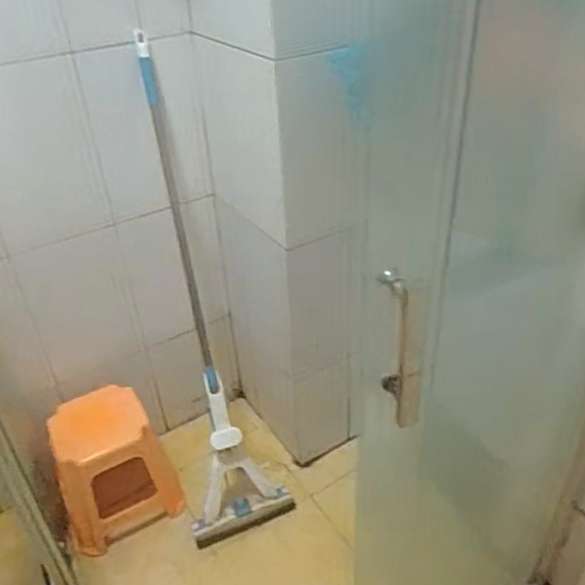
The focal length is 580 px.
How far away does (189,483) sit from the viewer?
164.6cm

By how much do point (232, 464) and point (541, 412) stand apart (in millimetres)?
757

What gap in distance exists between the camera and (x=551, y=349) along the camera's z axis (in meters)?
1.148

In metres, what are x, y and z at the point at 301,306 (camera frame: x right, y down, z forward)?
(0.025, 0.039, 1.588)

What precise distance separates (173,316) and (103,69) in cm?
70.4

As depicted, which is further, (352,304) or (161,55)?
(352,304)

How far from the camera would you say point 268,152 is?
4.536 feet

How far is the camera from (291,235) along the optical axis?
1.478 meters

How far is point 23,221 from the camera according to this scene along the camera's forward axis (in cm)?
137.7

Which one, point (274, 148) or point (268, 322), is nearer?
point (274, 148)

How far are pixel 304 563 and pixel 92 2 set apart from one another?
141.2 cm

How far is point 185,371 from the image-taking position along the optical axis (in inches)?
69.31

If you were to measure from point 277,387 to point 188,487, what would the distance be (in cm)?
37.6

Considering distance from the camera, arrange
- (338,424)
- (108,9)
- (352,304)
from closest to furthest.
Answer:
1. (108,9)
2. (352,304)
3. (338,424)

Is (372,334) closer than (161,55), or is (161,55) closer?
(161,55)

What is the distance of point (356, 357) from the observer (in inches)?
61.62

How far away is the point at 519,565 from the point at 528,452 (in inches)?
10.74

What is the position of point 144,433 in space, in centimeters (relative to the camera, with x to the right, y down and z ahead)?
(-36.4, 34.7, 143.3)

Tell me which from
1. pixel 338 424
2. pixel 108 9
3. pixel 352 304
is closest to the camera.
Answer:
pixel 108 9

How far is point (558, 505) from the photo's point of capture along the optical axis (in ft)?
4.046

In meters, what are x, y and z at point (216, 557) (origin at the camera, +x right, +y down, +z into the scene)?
(-0.197, 0.690, 1.512)

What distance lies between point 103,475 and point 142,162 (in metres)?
0.784

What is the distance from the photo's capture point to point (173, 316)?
1.705 meters
